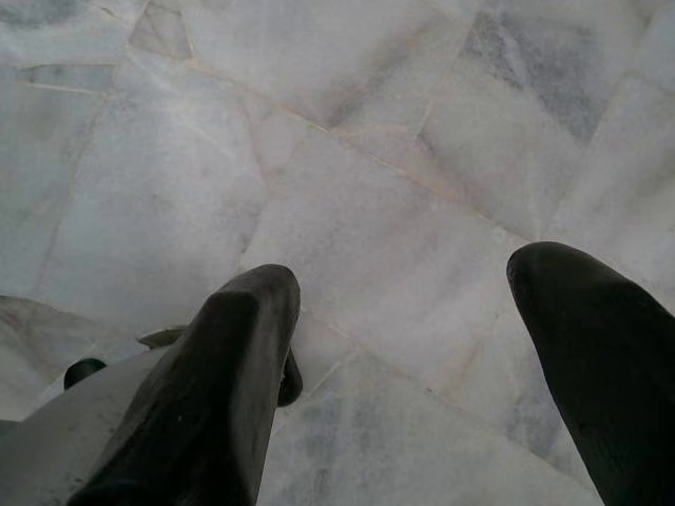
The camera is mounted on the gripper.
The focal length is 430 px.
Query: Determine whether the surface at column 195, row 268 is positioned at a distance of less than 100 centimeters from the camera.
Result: yes
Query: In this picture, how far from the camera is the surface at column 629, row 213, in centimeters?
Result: 67.0
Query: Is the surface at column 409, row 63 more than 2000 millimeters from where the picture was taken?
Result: no
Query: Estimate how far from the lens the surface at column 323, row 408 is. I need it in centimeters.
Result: 63.6
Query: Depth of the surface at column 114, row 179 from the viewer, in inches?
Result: 24.8
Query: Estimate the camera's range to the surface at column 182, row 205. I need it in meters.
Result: 0.633
